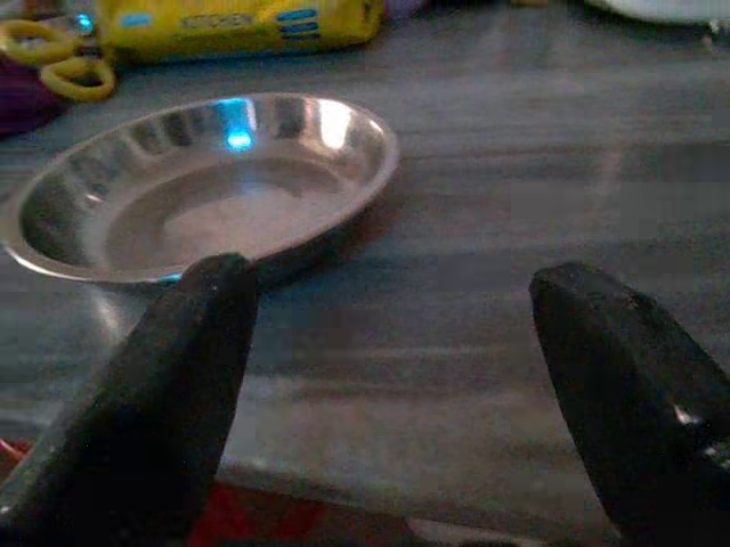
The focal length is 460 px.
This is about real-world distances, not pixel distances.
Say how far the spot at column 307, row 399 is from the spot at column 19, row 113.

About 0.335 meters

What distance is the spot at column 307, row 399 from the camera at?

About 0.131 meters

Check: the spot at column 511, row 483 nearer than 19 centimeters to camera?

Yep

